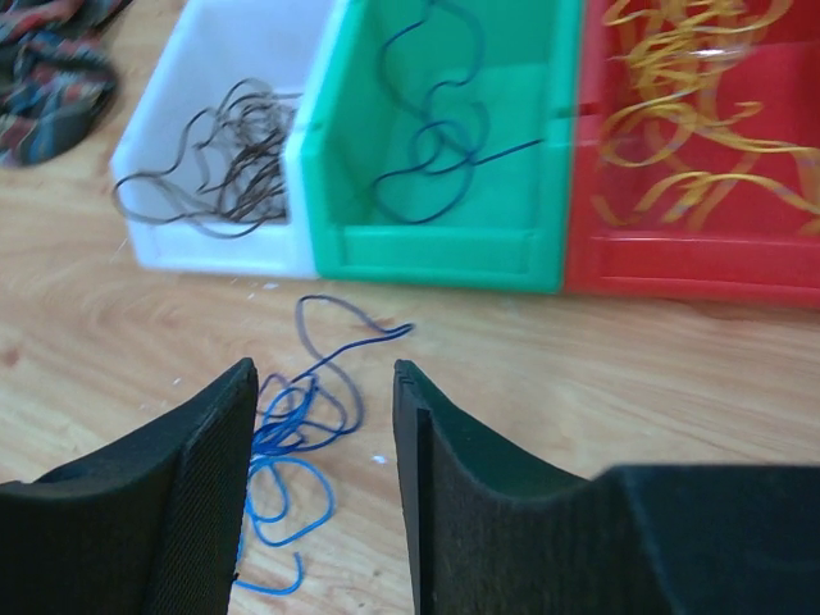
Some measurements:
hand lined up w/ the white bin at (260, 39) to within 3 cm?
no

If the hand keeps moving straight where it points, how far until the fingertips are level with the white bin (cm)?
29.1

